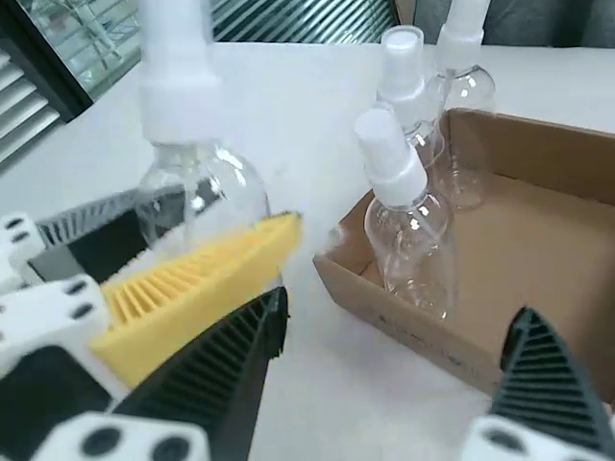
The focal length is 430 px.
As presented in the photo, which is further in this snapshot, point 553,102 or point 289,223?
point 553,102

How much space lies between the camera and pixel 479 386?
223 mm

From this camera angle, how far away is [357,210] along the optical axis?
0.266m

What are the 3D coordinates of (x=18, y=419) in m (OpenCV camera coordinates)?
(-0.069, 0.044, 0.100)

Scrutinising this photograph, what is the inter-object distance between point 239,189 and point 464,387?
0.172 metres

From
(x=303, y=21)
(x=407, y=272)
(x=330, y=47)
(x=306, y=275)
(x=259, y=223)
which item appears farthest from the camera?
(x=303, y=21)

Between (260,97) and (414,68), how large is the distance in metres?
0.343

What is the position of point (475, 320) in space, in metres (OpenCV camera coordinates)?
(0.092, 0.052, 0.252)

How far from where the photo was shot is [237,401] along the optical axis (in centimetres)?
9.2

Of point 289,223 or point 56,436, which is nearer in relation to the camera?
point 56,436

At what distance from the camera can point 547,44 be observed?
45.8cm

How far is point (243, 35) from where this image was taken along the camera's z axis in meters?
0.880

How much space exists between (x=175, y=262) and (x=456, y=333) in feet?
0.422

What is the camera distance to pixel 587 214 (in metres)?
0.275

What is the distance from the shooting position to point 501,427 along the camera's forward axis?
74 millimetres

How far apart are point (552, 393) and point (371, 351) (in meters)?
0.180

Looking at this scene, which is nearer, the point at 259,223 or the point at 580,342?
the point at 259,223

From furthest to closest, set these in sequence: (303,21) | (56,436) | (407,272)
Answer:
(303,21) > (407,272) > (56,436)

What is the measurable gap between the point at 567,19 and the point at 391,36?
1.119 ft

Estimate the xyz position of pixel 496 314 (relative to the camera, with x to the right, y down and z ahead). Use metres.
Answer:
(0.104, 0.048, 0.250)

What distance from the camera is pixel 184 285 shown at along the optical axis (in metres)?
0.117

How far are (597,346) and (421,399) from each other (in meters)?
0.094

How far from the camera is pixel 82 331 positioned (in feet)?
0.332
